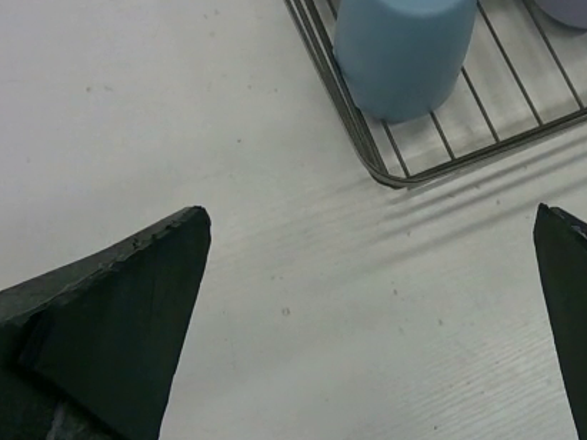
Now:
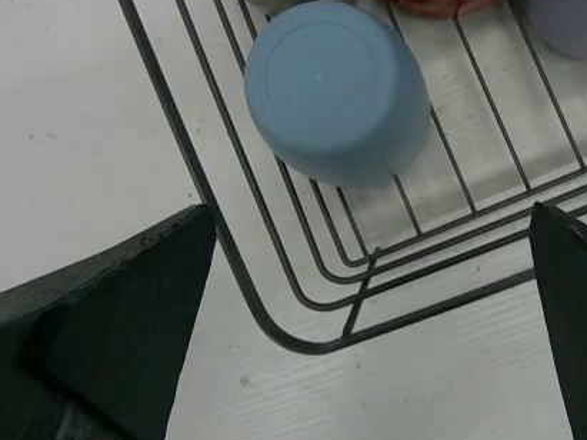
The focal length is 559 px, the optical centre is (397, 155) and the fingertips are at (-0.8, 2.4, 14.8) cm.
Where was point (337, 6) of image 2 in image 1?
out of view
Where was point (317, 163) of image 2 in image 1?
[409, 33]
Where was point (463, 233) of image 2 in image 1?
[488, 168]
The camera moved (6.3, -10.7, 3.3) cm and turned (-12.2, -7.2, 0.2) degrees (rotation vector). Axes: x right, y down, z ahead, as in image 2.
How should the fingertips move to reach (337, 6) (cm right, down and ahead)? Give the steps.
In image 1: out of view, so can't triangulate
Estimated depth ≈ 18.6 cm
Right of the camera = (x − centre x) × depth / focal length = (337 − 397) × 18.6 / 559 = -2.0 cm
Down from the camera = (y − centre y) × depth / focal length = (6 − 155) × 18.6 / 559 = -5.0 cm
Offset = (right, down, depth) − fingertips = (-2.0, -5.0, 18.6) − (-0.8, 2.4, 14.8) = (-1.2, -7.4, 3.8) cm
Between the fingers? no
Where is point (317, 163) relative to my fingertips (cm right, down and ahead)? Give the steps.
In image 1: (409, 33)
Lens distortion: small
Corrected for the turn = (409, 33) rotated by (12.2, 7.2, -0.2) degrees = (483, -102)
Disparity in y = -102 − 163 = -265 px
Pixels from centre = -102 − 155 = -257 px
Depth = (focal length × move down − pixels from centre × move ahead) / disparity = (559 × (-10.7) − (-257) × 3.3) / (-265) = (-5981.3 − (-848.1)) / (-265) = -5133.2 / (-265) = 19.4 cm
Right of the camera = (x − centre x) × depth / focal length = (317 − 397) × 19.4 / 559 = -2.8 cm
Down from the camera = (y − centre y) × depth / focal length = (163 − 155) × 19.4 / 559 = 0.3 cm
Offset = (right, down, depth) − fingertips = (-2.8, 0.3, 19.4) − (-0.8, 2.4, 14.8) = (-2.0, -2.1, 4.6) cm
Between the fingers? no
